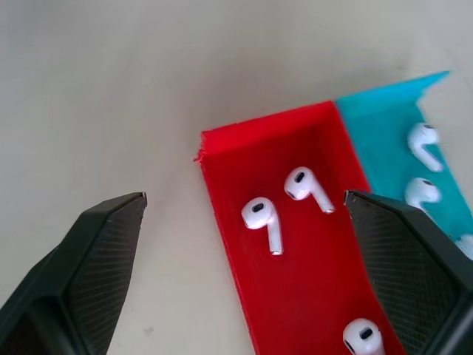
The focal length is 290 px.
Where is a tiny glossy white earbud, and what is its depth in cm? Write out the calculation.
Pixel: (424, 134)
Edges: (421, 123), (427, 167)
Span in the image = sqrt((427 - 421)**2 + (167 - 123)**2) = 44 px
Actual span ~ 2.9 cm
Depth = focal length * actual span / span in the image = 290 * 2.9 / 44 = 19.1 cm
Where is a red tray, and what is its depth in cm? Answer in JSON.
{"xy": [296, 138], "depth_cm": 18.2}
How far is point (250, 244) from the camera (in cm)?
16.4
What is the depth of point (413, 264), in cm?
6.6
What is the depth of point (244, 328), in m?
0.153
